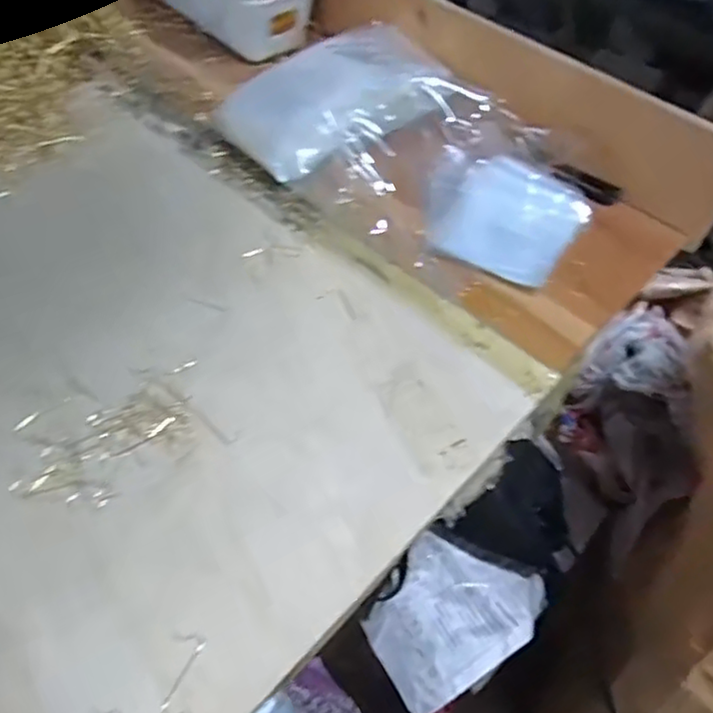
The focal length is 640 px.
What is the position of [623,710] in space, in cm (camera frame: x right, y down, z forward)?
(24.3, 32.2, 58.6)

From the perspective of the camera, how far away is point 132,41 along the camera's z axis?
63.5 centimetres

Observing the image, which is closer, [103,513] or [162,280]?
[103,513]

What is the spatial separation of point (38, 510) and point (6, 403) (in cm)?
7.7

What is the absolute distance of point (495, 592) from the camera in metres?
0.612

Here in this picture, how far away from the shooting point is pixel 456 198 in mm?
514

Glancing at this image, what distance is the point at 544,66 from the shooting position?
1.737ft

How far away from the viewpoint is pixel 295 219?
50.2cm

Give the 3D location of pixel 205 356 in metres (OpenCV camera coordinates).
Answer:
(-0.099, 0.000, 0.423)

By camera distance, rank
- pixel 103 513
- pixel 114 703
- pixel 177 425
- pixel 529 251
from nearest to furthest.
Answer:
1. pixel 114 703
2. pixel 103 513
3. pixel 177 425
4. pixel 529 251

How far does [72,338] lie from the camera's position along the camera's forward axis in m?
0.419

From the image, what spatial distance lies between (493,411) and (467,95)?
0.949 feet

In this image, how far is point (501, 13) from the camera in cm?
245.2

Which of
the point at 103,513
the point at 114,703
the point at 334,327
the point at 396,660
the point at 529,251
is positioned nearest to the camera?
the point at 114,703

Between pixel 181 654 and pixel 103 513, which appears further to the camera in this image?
pixel 103 513

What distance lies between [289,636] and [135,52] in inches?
22.13

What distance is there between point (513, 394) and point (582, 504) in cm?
33.6

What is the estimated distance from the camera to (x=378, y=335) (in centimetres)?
43.7

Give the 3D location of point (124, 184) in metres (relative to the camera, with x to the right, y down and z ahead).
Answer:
(-0.184, -0.137, 0.511)

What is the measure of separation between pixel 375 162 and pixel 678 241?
0.826 ft

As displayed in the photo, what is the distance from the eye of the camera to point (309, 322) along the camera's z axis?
44.1 centimetres

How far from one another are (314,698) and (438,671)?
113 mm

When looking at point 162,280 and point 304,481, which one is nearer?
point 304,481
